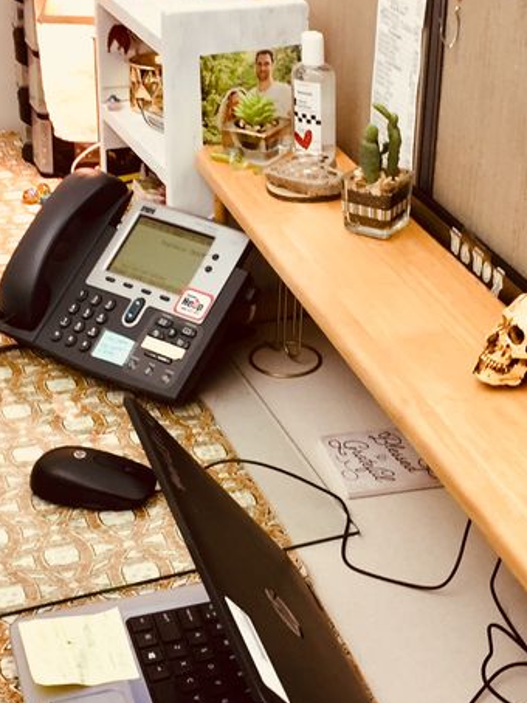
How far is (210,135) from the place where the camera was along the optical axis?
1.61m

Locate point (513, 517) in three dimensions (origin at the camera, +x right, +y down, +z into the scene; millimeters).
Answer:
(196, 130, 957)

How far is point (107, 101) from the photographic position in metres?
1.84

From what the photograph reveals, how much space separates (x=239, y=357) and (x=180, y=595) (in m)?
0.48

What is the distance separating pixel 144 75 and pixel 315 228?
0.49 metres

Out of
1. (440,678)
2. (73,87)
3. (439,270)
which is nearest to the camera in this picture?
(440,678)

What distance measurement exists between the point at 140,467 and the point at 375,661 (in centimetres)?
36

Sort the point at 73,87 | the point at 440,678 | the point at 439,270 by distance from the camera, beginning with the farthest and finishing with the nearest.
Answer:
the point at 73,87 > the point at 439,270 > the point at 440,678

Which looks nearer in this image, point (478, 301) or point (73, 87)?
point (478, 301)

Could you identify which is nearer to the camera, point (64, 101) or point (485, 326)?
point (485, 326)

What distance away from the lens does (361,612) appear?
3.94ft

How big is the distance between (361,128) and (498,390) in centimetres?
56

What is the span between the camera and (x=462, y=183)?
1.37 meters

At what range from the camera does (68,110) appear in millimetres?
2035

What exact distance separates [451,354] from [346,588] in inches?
10.2

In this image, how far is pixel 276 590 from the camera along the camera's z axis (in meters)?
1.04

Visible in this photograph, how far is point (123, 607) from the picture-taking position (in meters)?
1.19

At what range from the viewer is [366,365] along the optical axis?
1163 mm

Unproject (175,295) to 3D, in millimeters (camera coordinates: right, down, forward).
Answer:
(-109, -70, 1552)

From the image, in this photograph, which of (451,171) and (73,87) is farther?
(73,87)

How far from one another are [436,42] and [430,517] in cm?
52

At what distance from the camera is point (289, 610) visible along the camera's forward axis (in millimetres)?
1024

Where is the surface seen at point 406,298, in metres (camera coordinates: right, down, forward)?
(0.15, -0.06, 1.28)
